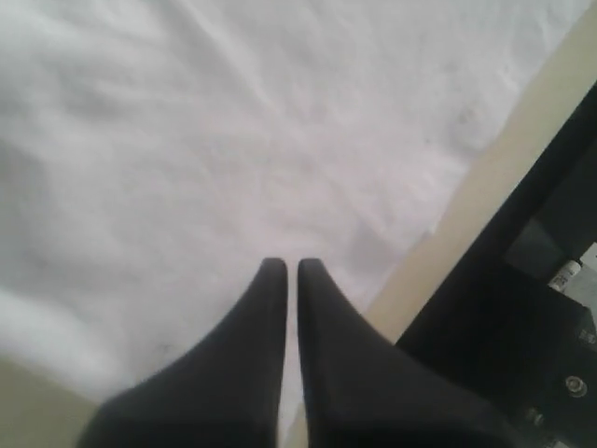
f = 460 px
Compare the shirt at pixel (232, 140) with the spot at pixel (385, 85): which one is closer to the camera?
shirt at pixel (232, 140)

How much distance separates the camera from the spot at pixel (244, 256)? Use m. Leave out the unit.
0.194

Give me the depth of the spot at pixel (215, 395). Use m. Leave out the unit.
0.066

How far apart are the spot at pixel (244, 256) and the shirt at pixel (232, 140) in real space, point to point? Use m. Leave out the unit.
0.050

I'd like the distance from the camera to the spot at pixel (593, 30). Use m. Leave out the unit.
0.279

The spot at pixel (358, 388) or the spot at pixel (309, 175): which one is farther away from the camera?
spot at pixel (309, 175)

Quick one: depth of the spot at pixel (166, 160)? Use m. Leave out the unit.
0.163

